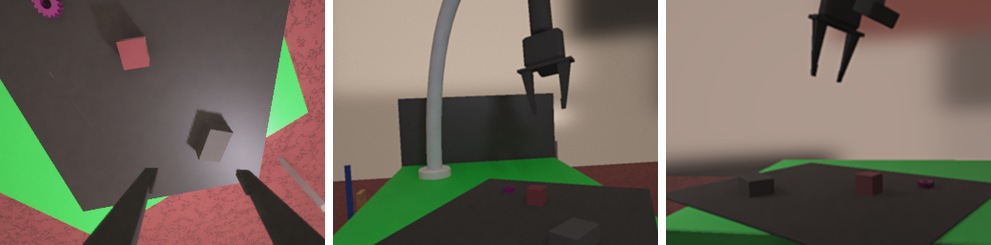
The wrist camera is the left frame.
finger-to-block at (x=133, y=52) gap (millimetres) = 161
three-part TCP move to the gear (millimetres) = 157 to the left / 120 up / 127 forward
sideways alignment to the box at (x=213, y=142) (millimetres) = 41 to the right
